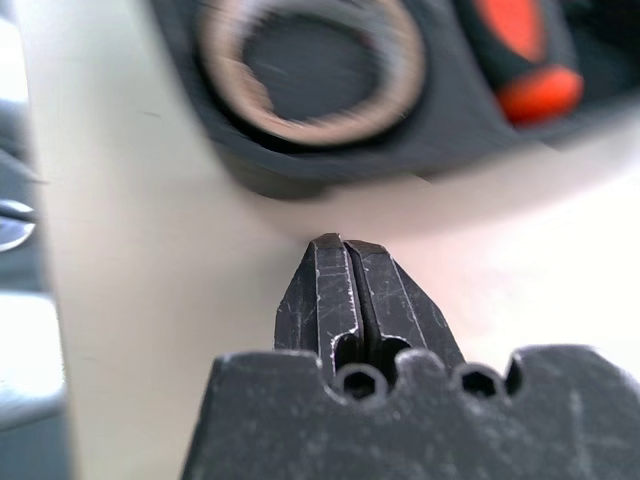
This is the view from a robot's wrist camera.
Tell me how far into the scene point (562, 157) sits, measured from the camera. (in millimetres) Roughly 119 millimetres from the viewpoint.
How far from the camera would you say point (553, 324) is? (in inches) Estimated at 4.3 inches.
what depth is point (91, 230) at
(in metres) It's roughly 0.097 metres from the lens.
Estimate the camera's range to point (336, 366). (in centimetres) Depth: 6.3 centimetres.
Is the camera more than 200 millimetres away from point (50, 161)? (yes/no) No
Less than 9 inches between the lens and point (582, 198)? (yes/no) Yes
